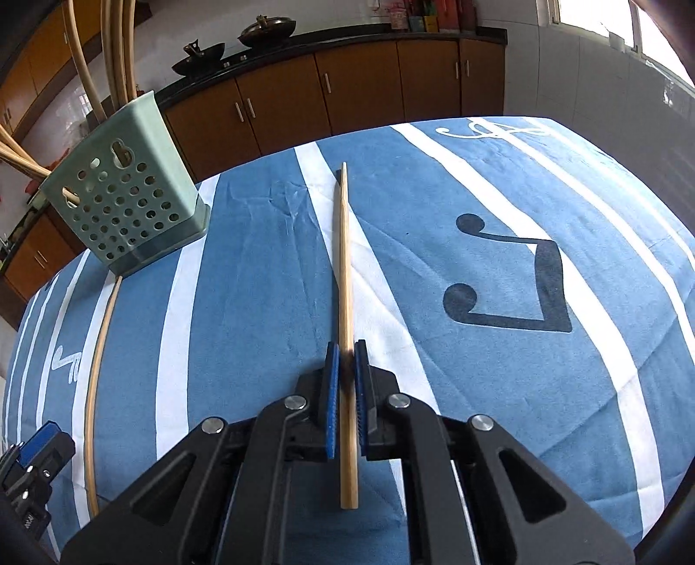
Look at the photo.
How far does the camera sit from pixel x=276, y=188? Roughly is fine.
24 centimeters
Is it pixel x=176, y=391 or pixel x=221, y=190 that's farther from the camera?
pixel x=221, y=190
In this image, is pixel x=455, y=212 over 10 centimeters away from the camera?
yes
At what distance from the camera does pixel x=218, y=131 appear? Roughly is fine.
103 centimeters
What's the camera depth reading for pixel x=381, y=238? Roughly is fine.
18 centimeters
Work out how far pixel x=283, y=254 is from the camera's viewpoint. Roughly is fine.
18 centimeters
